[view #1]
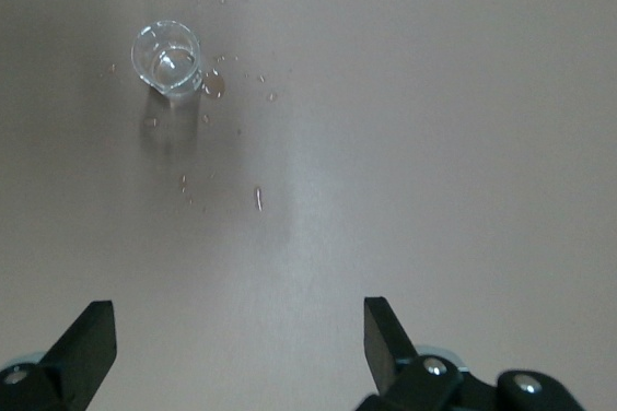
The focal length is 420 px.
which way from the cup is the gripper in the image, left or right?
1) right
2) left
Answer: 1
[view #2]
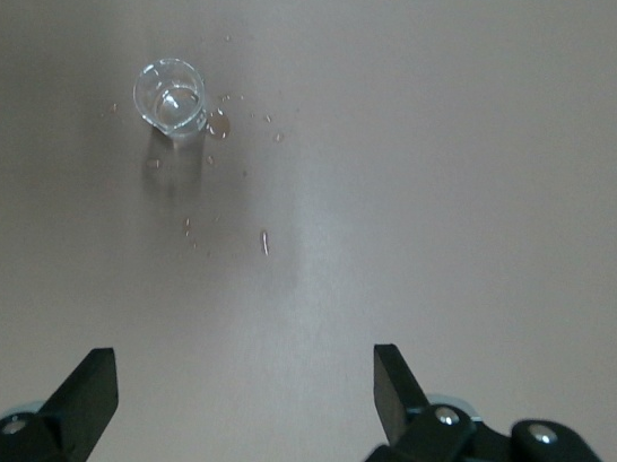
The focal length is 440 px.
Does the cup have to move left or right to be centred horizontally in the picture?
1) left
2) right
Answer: 2
